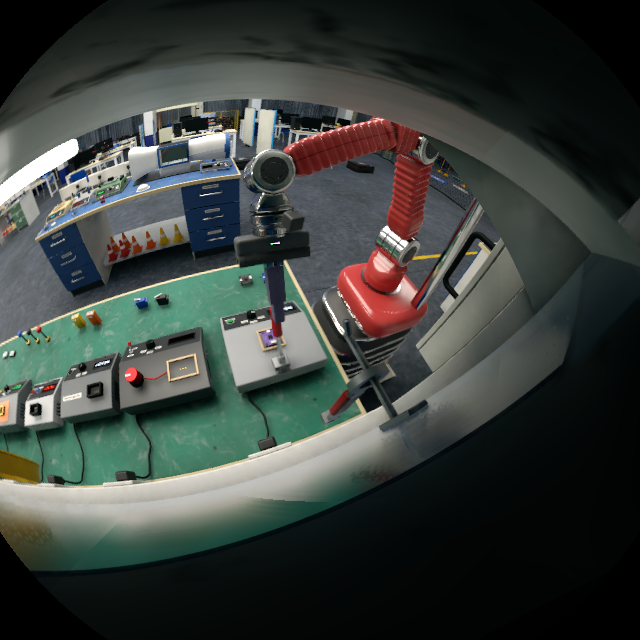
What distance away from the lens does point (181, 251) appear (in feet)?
6.671

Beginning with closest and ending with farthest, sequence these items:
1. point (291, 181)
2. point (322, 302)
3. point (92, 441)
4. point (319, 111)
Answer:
1. point (291, 181)
2. point (92, 441)
3. point (322, 302)
4. point (319, 111)

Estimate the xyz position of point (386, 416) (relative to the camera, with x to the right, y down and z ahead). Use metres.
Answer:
(0.134, 0.195, 0.426)

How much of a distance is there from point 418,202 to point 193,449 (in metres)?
0.905

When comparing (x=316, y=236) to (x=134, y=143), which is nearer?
(x=316, y=236)

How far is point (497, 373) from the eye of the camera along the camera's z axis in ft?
0.109

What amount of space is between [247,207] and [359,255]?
1643 millimetres

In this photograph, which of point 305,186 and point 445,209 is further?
point 445,209

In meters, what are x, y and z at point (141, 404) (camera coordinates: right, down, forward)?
(-0.439, 0.208, 0.424)

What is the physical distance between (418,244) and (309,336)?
1.628 ft

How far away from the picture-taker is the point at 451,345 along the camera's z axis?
327mm

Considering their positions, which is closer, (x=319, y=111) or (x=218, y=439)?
(x=218, y=439)

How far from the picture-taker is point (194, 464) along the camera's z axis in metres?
0.427

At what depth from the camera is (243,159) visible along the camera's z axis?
143.65 inches

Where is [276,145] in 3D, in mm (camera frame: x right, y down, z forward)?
(-1330, -5337, 5590)

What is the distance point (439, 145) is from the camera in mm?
178

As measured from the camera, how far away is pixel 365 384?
0.539ft

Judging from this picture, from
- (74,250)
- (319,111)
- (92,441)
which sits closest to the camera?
(92,441)

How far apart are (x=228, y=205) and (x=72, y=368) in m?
1.709

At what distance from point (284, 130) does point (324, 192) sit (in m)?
4.512

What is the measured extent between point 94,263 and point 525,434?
8.411 feet

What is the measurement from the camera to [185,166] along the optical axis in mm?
1444

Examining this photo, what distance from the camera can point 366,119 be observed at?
30.026 ft
